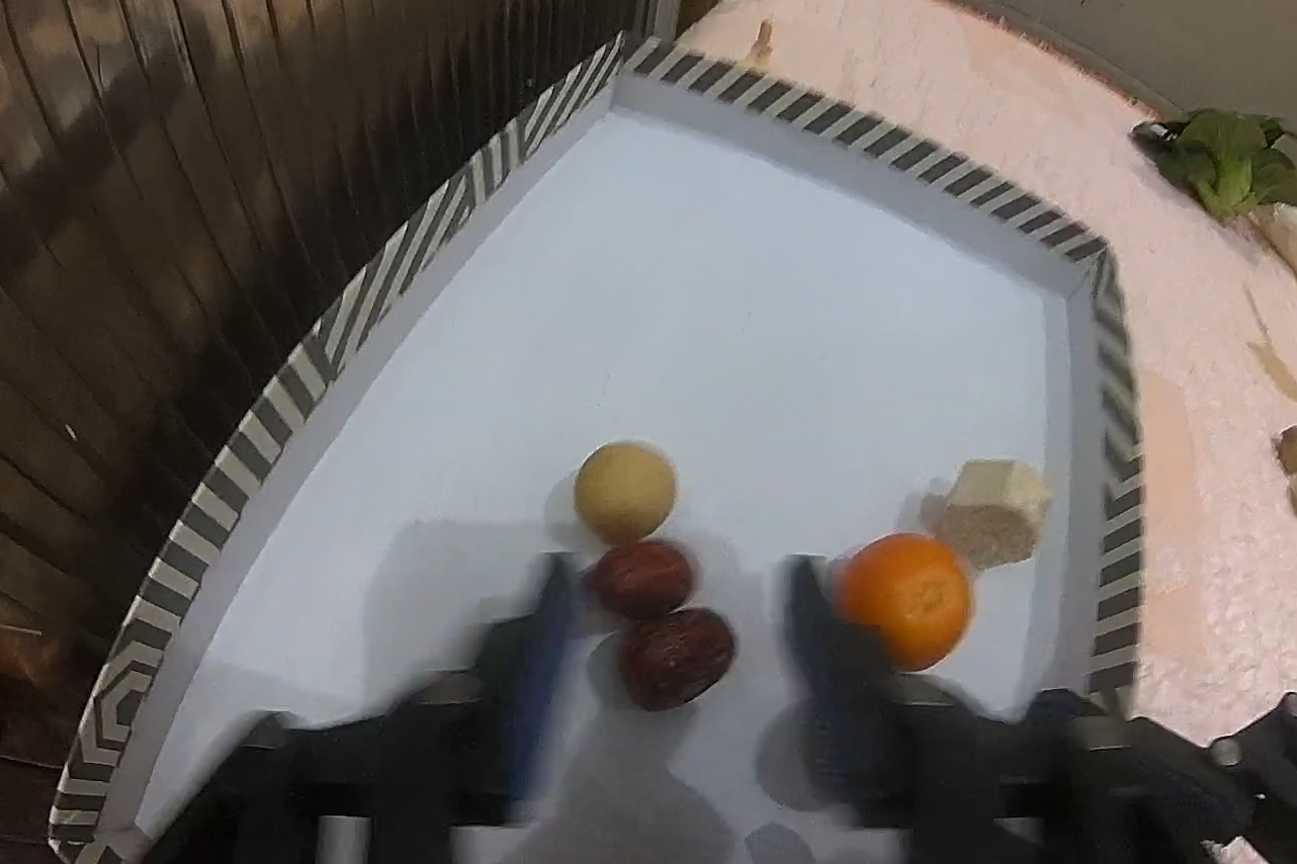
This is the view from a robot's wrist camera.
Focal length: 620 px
To centre the pink cloth at pixel (x=1026, y=105) in the photo, should the camera be panned left or right? right
Which side of the frame, right or left, is free of the pink cloth at pixel (x=1026, y=105)? left
